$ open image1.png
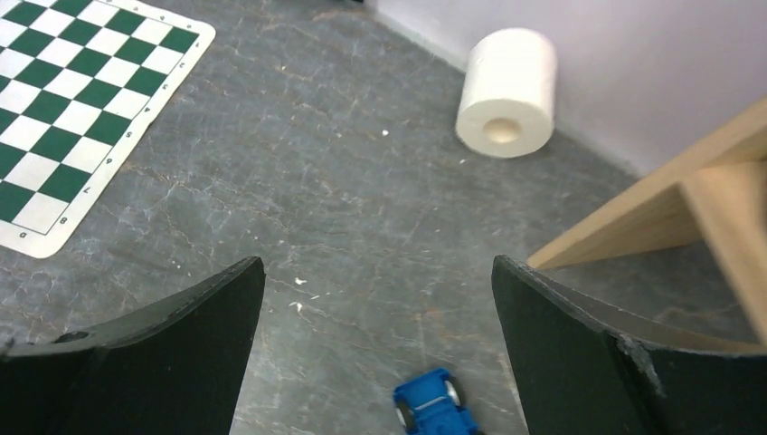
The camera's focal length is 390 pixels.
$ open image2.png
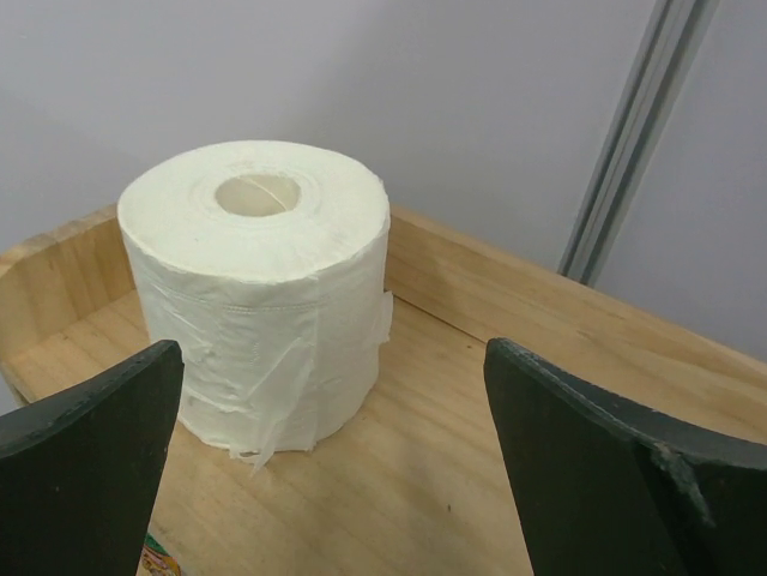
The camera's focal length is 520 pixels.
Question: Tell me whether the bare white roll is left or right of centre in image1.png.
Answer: Right.

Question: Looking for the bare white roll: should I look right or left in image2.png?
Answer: Left.

